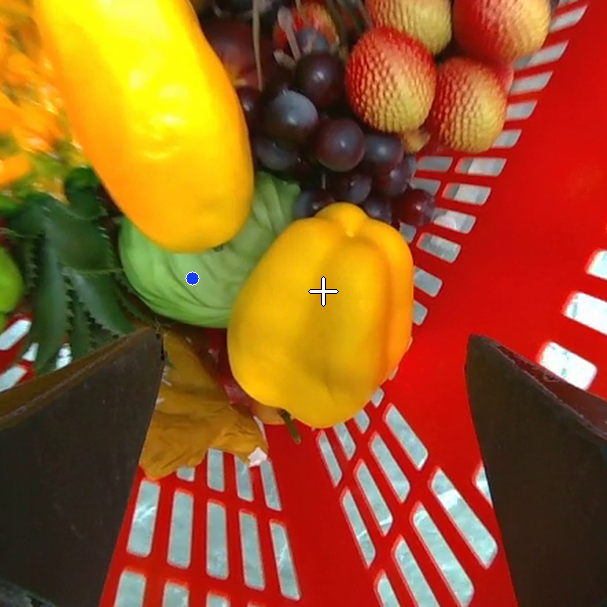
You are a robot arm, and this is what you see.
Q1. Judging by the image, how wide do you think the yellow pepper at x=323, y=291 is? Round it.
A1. 7 centimetres

